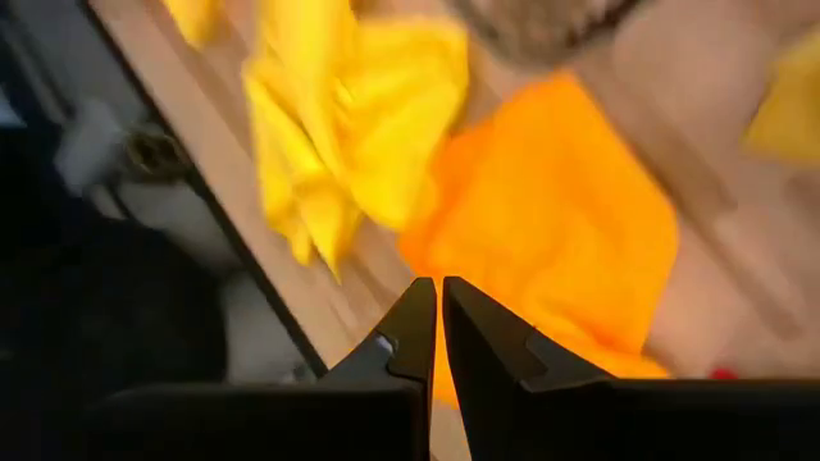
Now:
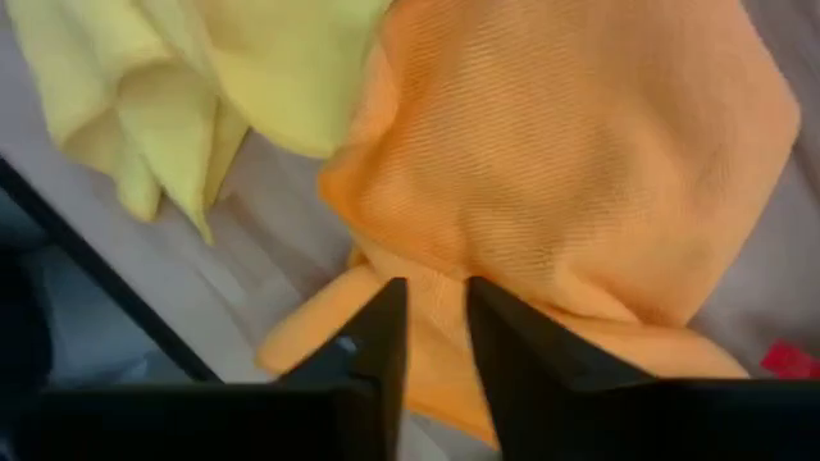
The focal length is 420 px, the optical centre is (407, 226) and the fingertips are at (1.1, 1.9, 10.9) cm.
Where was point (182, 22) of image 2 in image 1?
[333, 157]
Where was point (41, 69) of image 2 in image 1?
[264, 182]
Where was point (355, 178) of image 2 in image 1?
[418, 242]
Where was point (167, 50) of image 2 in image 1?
[325, 172]
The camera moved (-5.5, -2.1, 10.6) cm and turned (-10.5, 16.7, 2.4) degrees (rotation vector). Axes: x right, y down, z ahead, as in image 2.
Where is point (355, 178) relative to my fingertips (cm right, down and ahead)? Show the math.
In image 1: (418, 242)
Lens distortion: small
Without the rotation = (418, 242) rotated by (10.5, -16.7, -2.4) degrees = (291, 165)
Shift in x = 291 - 355 = -64 px
Pixels from centre = 291 - 407 = -116 px
Depth = (focal length * move right - pixels from centre * move ahead) / shift = (420 * (-5.5) - (-116) * 10.6) / (-64) = (-2310 - (-1229.6)) / (-64) = -1080.4 / (-64) = 16.9 cm
Right of the camera = (x - centre x) * depth / focal length = (355 - 407) * 16.9 / 420 = -2.1 cm
Down from the camera = (y - centre y) * depth / focal length = (178 - 226) * 16.9 / 420 = -1.9 cm
Offset = (right, down, depth) - fingertips = (-2.1, -1.9, 16.9) - (1.1, 1.9, 10.9) = (-3.2, -3.8, 6.0) cm
Between the fingers? no
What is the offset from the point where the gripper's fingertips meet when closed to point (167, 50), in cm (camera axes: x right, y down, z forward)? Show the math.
In image 1: (325, 172)
Lens distortion: small
Without the rotation = (325, 172) rotated by (10.5, -16.7, -2.4) degrees = (174, 86)
Shift in y = 86 - 50 = 36 px
Pixels from centre = 86 - 226 = -140 px
Depth = (focal length * move down - pixels from centre * move ahead) / shift = (420 * (-2.1) - (-140) * 10.6) / 36 = (-882 - (-1484)) / 36 = 602 / 36 = 16.7 cm
Right of the camera: about -9.7 cm
Down from the camera: about -7.1 cm
Offset = (right, down, depth) - fingertips = (-9.7, -7.1, 16.7) - (1.1, 1.9, 10.9) = (-10.8, -9.0, 5.8) cm
Between the fingers? no
